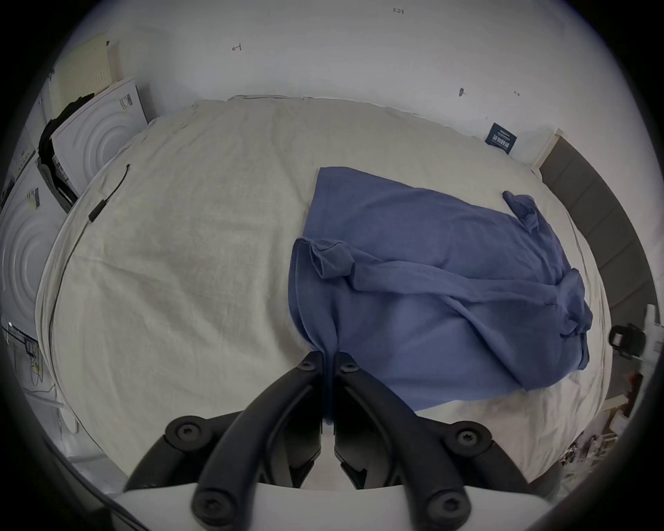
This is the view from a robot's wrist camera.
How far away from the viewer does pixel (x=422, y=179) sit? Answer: 31.1 cm.
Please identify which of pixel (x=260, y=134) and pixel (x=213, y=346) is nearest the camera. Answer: Pixel (x=213, y=346).
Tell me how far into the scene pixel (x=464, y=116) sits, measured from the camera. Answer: 58.0 cm.
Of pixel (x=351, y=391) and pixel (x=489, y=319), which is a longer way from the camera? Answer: Pixel (x=489, y=319).
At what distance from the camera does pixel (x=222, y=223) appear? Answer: 22.2 cm.
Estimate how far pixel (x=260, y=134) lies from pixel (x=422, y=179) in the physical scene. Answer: 34.3 cm.
